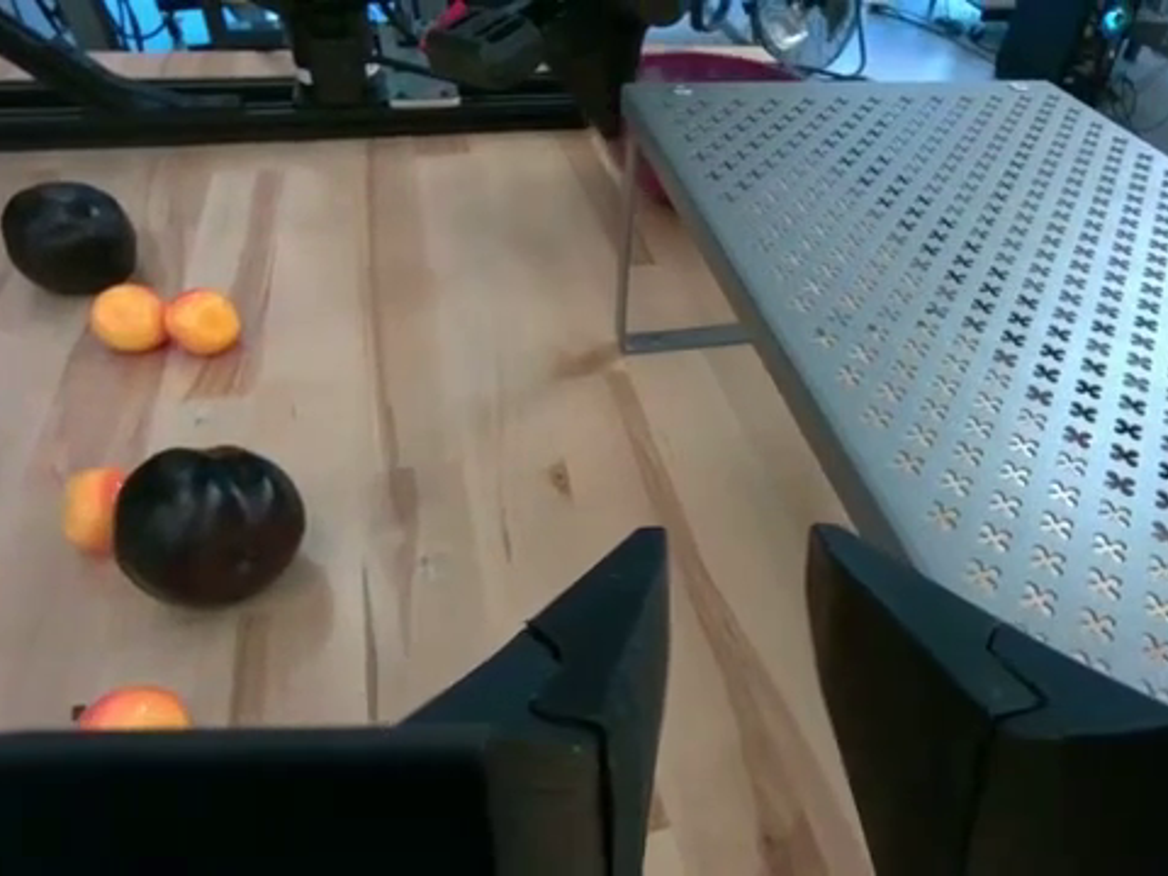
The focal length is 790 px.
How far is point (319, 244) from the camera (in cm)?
48.1
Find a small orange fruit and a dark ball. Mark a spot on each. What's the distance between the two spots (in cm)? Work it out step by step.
Small orange fruit: pixel (200, 315), depth ≈ 38.4 cm
Dark ball: pixel (69, 234), depth ≈ 39.9 cm
Difference across the image ≈ 8.9 cm
Depth difference = 39.9 − 38.4 = 1.5 cm
Straight-line distance = √(difference across the image² + depth difference²) = √(8.9² + 1.5²) = 9.0 cm
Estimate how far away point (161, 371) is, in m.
0.384
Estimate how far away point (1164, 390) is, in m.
0.214
